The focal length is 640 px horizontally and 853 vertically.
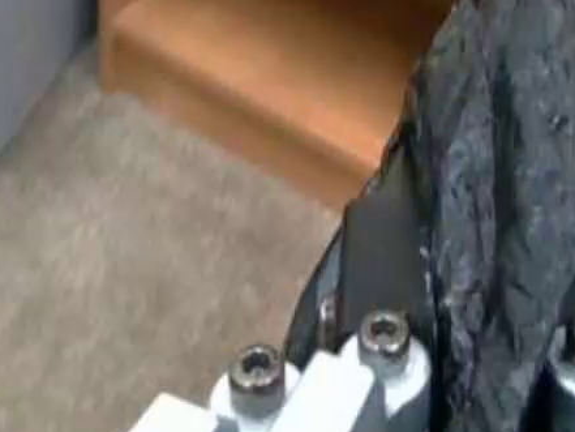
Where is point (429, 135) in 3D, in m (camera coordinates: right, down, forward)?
(0.027, -0.011, 0.116)

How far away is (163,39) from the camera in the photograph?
667 mm

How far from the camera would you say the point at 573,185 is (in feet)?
0.330

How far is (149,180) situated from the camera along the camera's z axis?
0.648m

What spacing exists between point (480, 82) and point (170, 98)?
59.7cm

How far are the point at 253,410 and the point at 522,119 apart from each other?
5.8 cm

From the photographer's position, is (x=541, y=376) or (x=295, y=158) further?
(x=295, y=158)

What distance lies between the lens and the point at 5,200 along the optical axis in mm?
598

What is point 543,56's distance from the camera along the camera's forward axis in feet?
0.363

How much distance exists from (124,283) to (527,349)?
20.08 inches

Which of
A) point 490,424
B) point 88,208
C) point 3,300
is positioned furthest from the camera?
point 88,208

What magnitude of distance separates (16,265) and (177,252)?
129 mm

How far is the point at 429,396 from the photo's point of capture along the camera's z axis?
0.314ft

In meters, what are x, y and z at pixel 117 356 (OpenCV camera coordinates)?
(-0.130, 0.083, 0.531)

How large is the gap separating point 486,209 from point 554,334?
19 millimetres

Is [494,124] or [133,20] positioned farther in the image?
[133,20]

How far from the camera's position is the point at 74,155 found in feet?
2.120

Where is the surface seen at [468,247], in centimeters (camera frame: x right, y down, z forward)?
(3.0, 0.4, 10.3)

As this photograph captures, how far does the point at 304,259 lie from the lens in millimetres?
629

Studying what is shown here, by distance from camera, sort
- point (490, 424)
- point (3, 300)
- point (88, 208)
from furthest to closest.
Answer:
point (88, 208)
point (3, 300)
point (490, 424)

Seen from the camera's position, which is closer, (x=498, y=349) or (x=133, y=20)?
(x=498, y=349)

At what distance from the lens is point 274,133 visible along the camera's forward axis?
0.651 meters

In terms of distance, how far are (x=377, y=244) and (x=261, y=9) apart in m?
0.652
